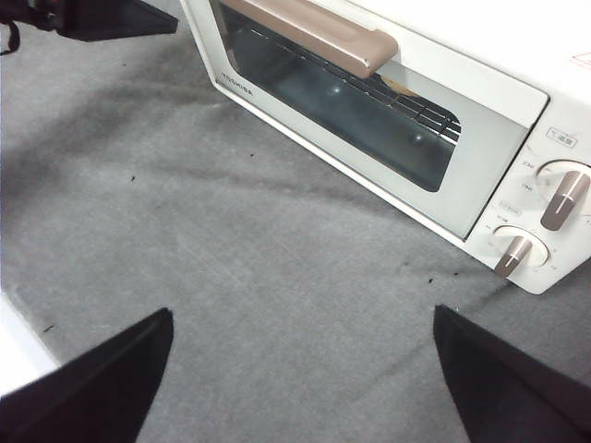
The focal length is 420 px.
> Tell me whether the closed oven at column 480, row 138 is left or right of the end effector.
right
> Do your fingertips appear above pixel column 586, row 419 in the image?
yes
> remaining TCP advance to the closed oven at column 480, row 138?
13.5 cm
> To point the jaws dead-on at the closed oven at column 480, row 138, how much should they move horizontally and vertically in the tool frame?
right by 10.1 cm, up by 2.9 cm
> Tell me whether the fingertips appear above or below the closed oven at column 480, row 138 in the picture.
below
